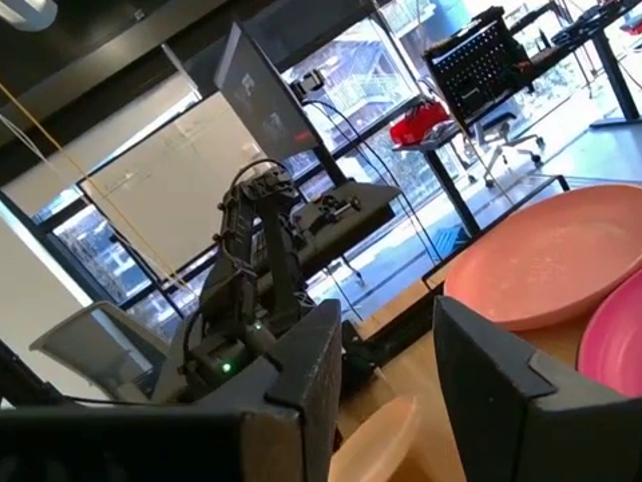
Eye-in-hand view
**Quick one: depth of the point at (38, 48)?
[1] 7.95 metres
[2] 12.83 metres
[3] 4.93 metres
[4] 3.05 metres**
4

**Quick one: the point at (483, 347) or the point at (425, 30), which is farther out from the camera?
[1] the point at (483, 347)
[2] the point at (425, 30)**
2

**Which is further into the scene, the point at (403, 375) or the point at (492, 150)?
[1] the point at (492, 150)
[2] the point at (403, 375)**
1

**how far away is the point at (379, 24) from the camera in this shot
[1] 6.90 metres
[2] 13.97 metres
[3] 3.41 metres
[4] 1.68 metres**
3

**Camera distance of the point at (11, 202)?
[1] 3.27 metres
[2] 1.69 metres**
1

